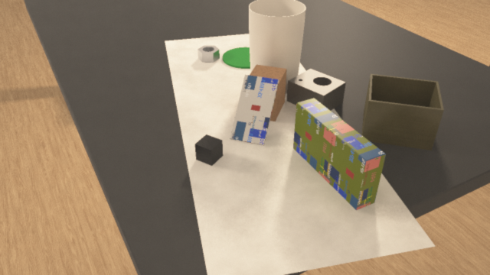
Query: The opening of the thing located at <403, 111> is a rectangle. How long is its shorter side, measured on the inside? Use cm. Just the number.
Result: 8.1
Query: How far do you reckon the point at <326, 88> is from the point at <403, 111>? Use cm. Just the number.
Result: 13.9
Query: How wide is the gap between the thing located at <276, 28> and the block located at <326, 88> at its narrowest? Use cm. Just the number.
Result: 1.3
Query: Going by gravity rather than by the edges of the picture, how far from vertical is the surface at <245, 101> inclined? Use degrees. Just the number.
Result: 47
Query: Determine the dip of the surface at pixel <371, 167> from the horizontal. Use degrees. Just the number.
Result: 90
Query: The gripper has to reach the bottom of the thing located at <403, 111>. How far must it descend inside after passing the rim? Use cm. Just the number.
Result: 6.7
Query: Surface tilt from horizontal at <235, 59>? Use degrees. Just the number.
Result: 0
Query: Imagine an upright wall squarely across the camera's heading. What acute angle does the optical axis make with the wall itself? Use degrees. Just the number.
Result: 55
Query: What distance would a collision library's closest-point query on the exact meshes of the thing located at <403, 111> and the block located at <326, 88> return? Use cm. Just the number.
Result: 4.1
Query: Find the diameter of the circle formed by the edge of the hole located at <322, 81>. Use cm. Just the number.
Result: 3.2
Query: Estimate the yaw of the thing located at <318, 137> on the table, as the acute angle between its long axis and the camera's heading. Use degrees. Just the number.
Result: 27
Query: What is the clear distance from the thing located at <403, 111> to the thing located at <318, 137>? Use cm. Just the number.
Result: 7.5
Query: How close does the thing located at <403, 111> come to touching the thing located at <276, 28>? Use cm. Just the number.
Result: 12.9
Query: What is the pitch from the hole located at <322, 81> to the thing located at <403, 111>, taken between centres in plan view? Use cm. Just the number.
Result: 13.7
